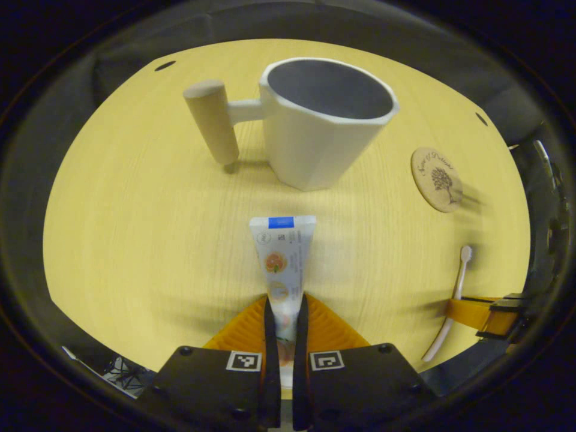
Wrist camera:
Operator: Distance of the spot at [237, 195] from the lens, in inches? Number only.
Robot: 7.3
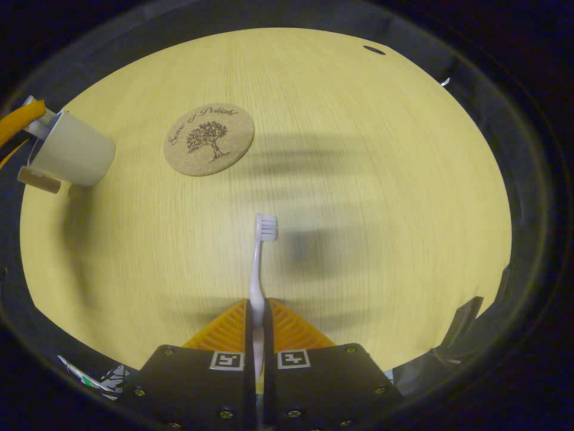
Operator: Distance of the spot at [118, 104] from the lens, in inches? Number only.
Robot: 6.4
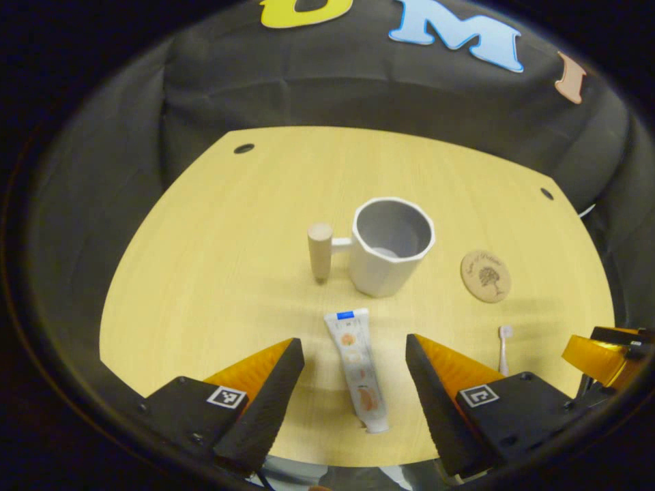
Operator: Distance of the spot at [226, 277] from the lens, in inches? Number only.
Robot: 12.4
